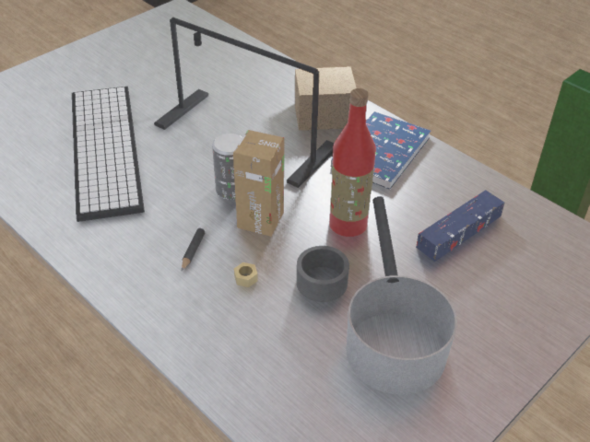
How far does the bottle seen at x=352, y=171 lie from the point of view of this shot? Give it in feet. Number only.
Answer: 4.4
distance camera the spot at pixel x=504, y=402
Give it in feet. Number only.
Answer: 3.9
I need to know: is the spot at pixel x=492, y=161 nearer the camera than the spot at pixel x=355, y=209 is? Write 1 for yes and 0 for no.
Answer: 0
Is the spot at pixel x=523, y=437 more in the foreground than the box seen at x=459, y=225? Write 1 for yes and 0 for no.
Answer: 0
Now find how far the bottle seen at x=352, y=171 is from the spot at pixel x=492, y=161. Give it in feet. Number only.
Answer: 6.2
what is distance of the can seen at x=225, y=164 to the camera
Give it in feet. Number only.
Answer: 4.8
